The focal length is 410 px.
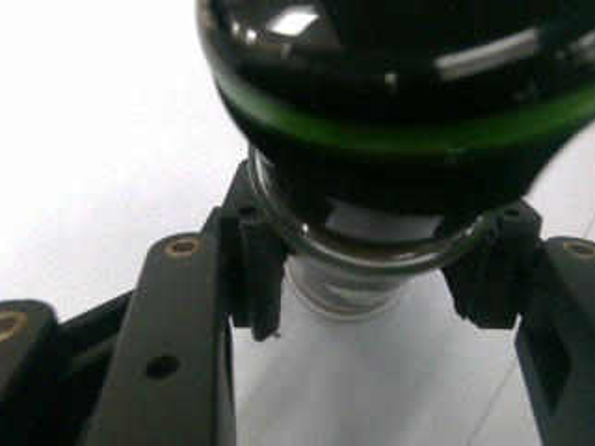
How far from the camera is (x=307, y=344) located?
0.127 m

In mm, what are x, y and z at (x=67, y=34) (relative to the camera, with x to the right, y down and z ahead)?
(-91, -76, 169)

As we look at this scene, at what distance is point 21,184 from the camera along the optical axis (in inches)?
5.84

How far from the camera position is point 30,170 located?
150mm

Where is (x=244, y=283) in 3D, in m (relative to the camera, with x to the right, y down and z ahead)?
(-0.009, 0.011, 0.071)

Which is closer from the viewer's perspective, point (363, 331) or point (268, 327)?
point (268, 327)

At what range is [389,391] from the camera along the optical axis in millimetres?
122

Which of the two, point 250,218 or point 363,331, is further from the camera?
point 363,331

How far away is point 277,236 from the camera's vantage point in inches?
2.56

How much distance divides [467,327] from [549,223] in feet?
0.163

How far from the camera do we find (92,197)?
14.6 cm

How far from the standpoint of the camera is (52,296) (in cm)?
13.5

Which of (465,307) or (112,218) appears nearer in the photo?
(465,307)

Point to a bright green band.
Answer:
(460, 131)

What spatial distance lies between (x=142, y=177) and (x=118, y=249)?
0.088ft

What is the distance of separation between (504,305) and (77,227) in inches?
5.29

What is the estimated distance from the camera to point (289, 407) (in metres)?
0.122

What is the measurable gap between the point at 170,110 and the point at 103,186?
0.037 m

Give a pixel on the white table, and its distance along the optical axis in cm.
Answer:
(60, 140), 15.4 cm
